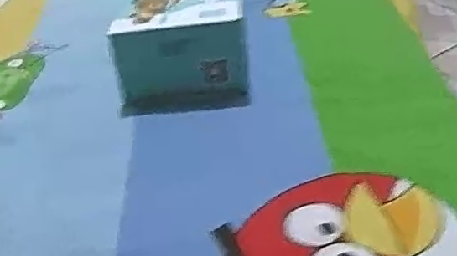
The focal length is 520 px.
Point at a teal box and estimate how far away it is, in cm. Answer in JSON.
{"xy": [179, 38], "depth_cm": 25.7}
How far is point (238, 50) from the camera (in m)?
0.265
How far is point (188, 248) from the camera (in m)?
0.203
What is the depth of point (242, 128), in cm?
25.9
